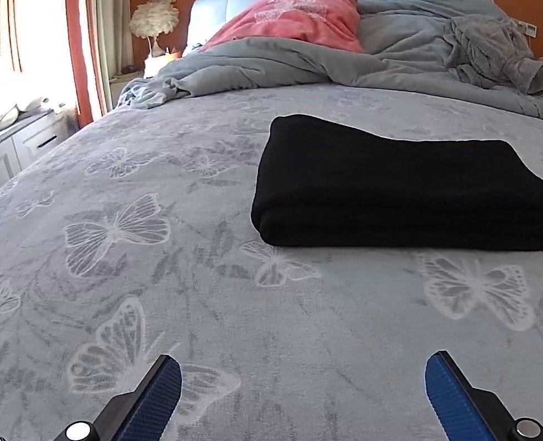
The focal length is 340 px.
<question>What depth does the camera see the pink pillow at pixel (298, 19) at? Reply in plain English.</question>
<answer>The depth is 108.7 cm.</answer>
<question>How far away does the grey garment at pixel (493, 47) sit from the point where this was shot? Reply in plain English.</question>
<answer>It's 99.3 cm away.</answer>
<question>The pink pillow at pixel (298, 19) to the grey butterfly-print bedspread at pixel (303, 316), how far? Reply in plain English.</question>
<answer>Approximately 116.6 cm.</answer>
